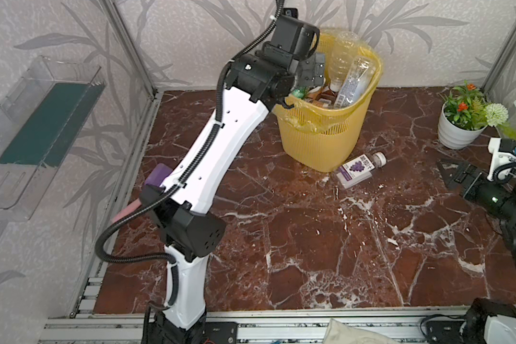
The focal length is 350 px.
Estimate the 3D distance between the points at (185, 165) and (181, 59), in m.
0.751
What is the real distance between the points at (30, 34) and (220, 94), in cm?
52.6
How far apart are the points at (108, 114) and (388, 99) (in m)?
0.879
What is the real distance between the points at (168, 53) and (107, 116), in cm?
27.4
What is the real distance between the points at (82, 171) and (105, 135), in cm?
14.2
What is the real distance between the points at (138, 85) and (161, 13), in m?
0.292
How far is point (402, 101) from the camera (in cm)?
120.2
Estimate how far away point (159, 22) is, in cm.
106.3
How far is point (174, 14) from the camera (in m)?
1.042
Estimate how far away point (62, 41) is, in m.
0.839
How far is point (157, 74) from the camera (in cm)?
121.9
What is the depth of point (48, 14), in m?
0.792
